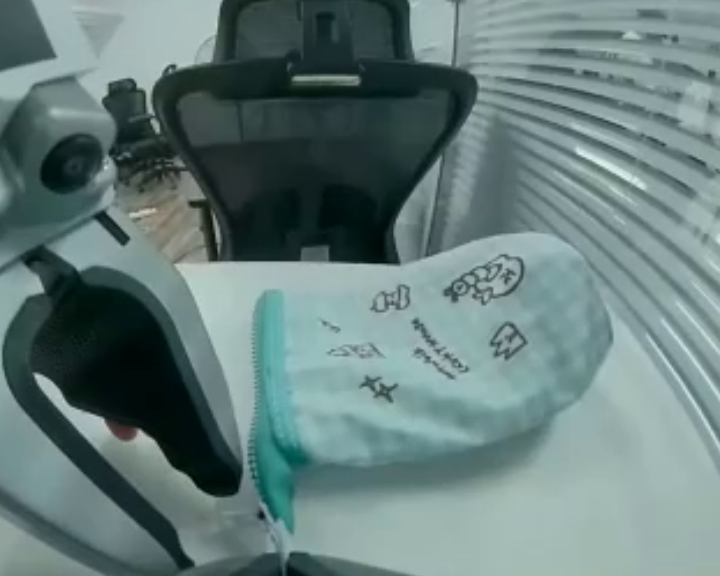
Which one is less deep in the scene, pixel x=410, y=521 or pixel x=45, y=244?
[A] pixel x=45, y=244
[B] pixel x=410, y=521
[A]
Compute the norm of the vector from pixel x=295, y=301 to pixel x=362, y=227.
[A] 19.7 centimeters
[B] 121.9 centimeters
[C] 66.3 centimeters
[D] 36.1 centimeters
[C]
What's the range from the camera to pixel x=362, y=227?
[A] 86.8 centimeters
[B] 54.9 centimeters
[A]
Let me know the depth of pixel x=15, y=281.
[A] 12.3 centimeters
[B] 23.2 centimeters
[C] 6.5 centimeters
[C]
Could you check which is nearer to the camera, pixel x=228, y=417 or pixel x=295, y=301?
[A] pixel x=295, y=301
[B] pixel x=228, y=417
[B]
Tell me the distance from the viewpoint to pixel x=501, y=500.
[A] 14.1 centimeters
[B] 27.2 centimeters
[A]
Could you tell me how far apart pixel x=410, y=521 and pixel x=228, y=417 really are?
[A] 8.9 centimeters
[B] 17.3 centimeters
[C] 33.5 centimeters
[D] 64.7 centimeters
[A]
